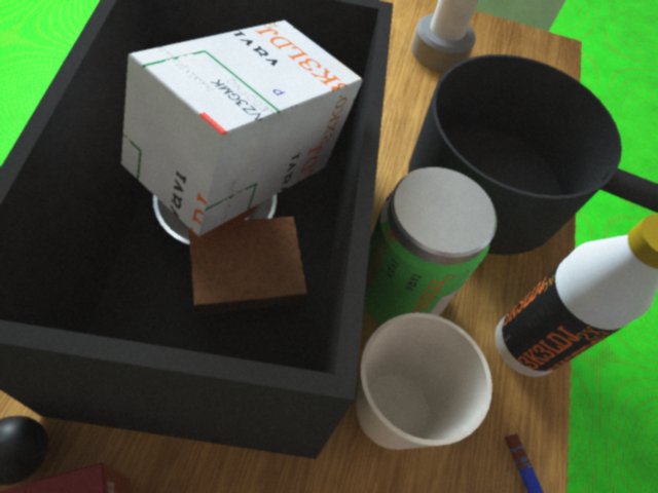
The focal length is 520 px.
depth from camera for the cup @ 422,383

I'd estimate 40.7 centimetres.

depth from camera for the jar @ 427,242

I'd estimate 33.4 centimetres.

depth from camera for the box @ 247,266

I'd estimate 39.5 centimetres.

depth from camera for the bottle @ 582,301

I'd estimate 33.4 centimetres.

